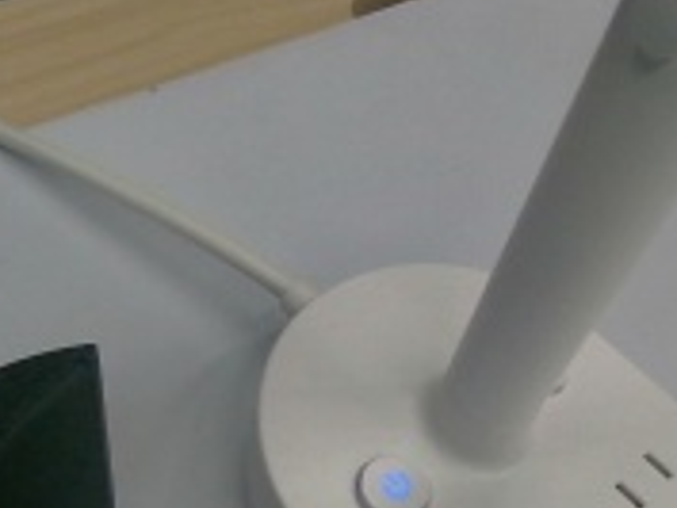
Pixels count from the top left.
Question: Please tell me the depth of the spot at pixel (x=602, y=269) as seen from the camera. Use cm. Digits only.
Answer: 13.7

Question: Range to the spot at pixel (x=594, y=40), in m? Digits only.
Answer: 0.378

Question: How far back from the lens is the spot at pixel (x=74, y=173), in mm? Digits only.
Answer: 255

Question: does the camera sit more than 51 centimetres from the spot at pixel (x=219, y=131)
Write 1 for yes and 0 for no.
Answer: 0

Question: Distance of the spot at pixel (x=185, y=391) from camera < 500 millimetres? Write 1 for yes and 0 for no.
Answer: 1

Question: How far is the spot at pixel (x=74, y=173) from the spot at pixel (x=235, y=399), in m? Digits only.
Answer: 0.087

